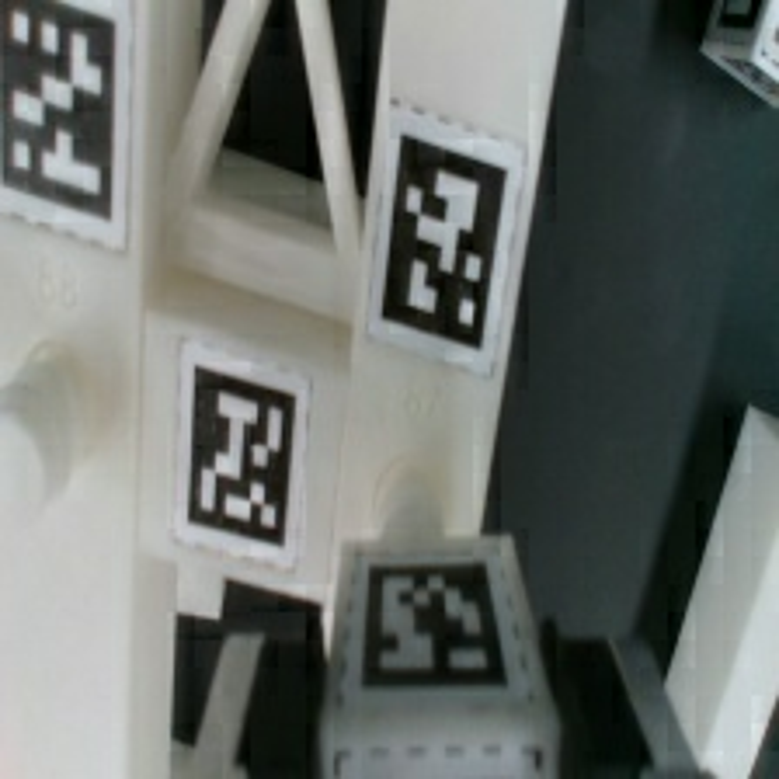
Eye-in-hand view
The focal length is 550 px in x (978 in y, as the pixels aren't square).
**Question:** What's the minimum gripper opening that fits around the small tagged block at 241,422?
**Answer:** The small tagged block at 241,422: about 2.7 centimetres.

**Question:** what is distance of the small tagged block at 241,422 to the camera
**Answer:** Its depth is about 11.6 centimetres.

